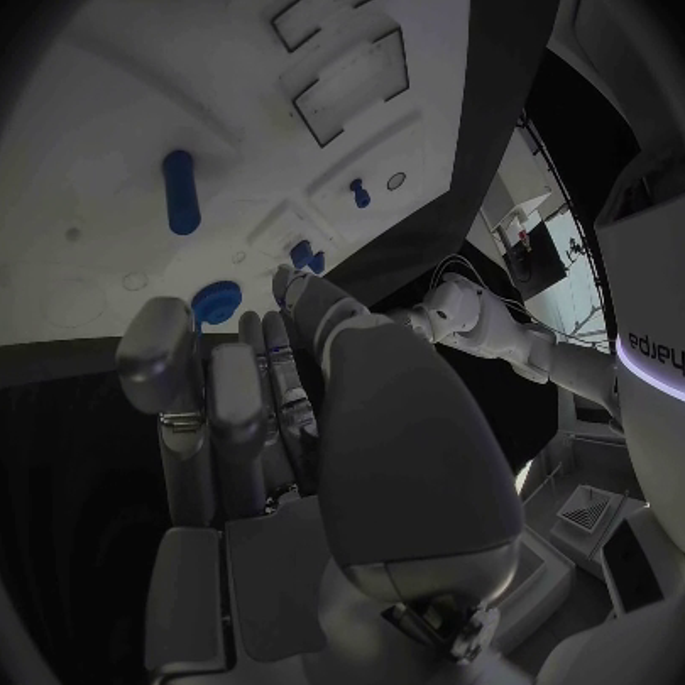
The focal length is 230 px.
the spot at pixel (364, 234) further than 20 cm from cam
yep
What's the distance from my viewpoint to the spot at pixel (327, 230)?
23.7 cm
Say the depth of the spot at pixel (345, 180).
18.0 cm
